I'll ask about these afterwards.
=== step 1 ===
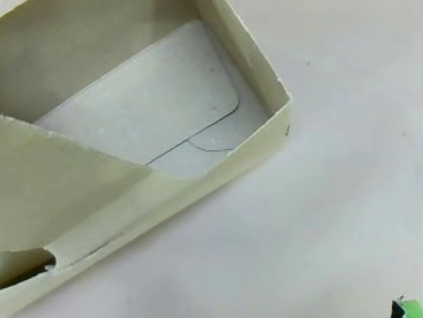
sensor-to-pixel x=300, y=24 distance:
0.249m
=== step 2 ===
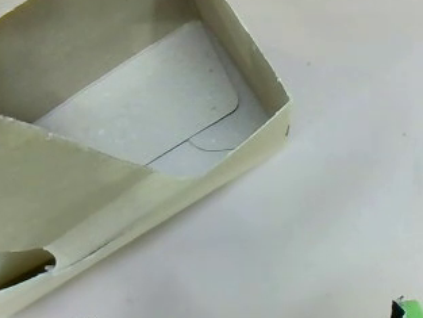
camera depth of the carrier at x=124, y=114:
0.256m
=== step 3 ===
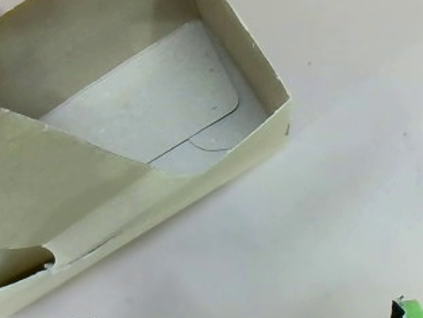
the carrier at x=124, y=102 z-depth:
0.257m
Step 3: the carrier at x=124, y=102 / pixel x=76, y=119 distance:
0.029m
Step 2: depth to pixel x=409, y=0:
0.243m
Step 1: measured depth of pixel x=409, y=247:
0.225m
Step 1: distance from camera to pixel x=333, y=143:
0.238m
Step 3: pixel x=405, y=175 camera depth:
0.230m
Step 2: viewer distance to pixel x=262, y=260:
0.235m
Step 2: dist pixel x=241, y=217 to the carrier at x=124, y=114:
0.081m
